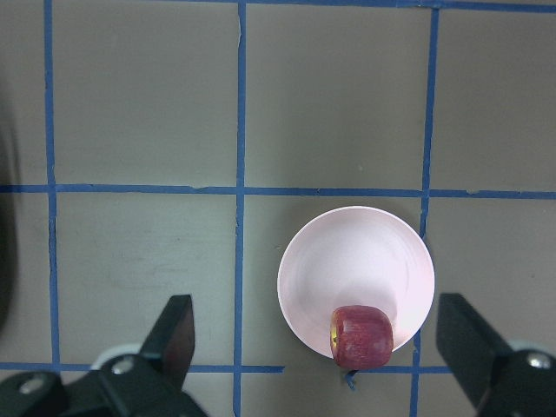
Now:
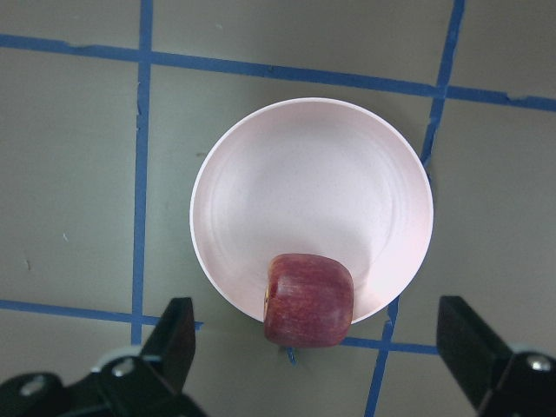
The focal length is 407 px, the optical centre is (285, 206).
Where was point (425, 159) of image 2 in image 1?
[422, 236]
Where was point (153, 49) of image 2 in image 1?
[245, 185]
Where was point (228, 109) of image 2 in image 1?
[293, 217]
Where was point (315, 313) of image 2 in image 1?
[370, 341]
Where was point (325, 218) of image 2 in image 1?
[363, 281]
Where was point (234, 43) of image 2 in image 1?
[295, 178]
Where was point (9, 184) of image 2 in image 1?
[150, 280]
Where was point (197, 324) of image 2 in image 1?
[280, 367]
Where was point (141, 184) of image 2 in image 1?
[239, 271]
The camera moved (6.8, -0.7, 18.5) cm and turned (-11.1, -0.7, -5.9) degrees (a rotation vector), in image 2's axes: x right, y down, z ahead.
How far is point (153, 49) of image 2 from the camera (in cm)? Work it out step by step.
Same point in image 1: (245, 185)
Lens distortion: small
Without the rotation = (245, 185) rotated by (11.1, 0.7, 5.9) degrees = (255, 100)
Parallax in x = 255 - 153 = 102 px
Pixels from centre = 255 - 285 = -30 px
Depth = (focal length * move right - pixels from centre * move ahead) / parallax = (407 * 6.8 - (-30) * 18.5) / 102 = (2767.6 - (-555)) / 102 = 3322.6 / 102 = 32.6 cm
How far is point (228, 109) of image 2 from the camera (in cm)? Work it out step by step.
Same point in image 1: (293, 217)
Lens distortion: small
Without the rotation = (293, 217) rotated by (11.1, 0.7, 5.9) degrees = (301, 139)
Parallax in x = 301 - 228 = 73 px
Pixels from centre = 301 - 285 = 16 px
Depth = (focal length * move right - pixels from centre * move ahead) / parallax = (407 * 6.8 - 16 * 18.5) / 73 = (2767.6 - 296) / 73 = 2471.6 / 73 = 33.9 cm
